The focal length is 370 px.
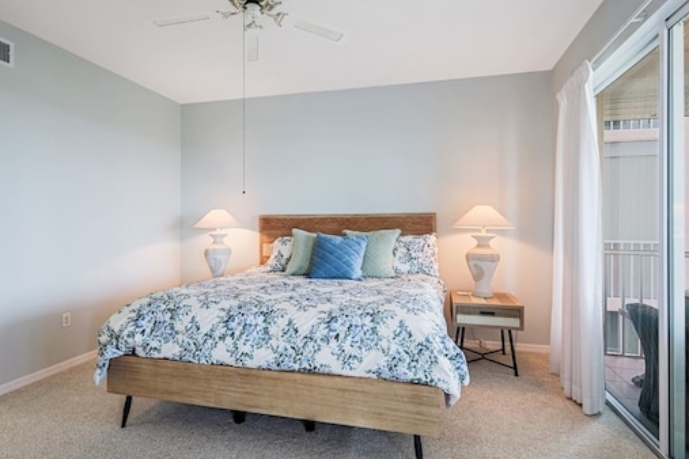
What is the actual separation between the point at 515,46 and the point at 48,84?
3747 mm

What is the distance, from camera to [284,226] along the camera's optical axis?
4.11m

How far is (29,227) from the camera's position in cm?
275

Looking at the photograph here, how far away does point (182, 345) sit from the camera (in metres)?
2.04

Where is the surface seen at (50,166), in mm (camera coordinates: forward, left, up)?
(2906, 2349, 505)

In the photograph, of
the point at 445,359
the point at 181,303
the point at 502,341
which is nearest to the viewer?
the point at 445,359

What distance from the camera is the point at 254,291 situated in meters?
2.43

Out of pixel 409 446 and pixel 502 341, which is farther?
pixel 502 341

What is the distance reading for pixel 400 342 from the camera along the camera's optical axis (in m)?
1.83

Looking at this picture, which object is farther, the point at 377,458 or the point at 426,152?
the point at 426,152

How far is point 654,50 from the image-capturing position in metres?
2.09

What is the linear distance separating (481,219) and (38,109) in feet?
12.1

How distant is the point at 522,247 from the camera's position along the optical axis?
12.0 ft

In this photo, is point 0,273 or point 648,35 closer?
point 648,35

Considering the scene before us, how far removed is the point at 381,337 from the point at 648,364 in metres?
1.57

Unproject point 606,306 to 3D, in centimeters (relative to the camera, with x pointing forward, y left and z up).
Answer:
(260, -178, -52)

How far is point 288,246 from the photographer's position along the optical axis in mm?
3715

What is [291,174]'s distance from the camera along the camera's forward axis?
4.15 m

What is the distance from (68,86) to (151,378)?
8.41ft

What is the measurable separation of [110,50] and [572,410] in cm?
436

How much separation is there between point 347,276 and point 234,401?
1326mm

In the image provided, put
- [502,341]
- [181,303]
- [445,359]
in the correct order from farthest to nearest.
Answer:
1. [502,341]
2. [181,303]
3. [445,359]

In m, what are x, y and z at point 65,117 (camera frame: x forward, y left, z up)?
(3.02, 2.32, 0.93)
